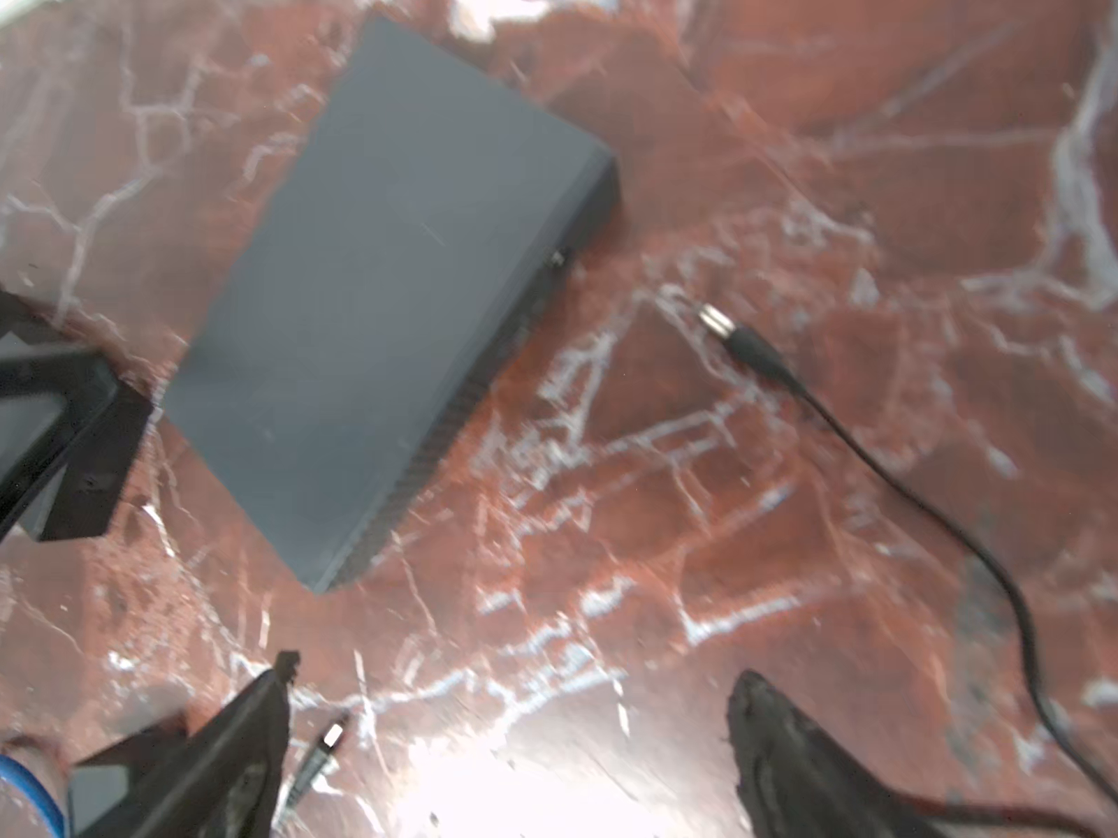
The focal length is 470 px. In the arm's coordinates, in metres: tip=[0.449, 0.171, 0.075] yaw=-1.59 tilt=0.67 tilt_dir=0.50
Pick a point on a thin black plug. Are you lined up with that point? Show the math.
Thin black plug: at (751, 350)
Going straight down, the gripper lands at: (570, 608)
Gap right in the picture ~ 0.056 m
Gap up in the picture ~ 0.074 m
Picture right, in the arm's axes = (cos(yaw), sin(yaw)) = (cos(-1.59), sin(-1.59)) = (-0.019, -1.000)
Picture up, in the arm's axes = (-sin(yaw), cos(yaw)) = (1.000, -0.019)
Move = gap right * picture right + gap up * picture up = 0.056 * (-0.019, -1.000) + 0.074 * (1.000, -0.019) = (0.073, -0.057) m
New position = tip + move = (0.449, 0.171) + (0.073, -0.057) = (0.522, 0.114) m
Length of the move = sqrt(0.073**2 + (-0.057)**2) = 0.093 m
Lined up (within 0.02 m)? 0.093 >= 0.02, so no
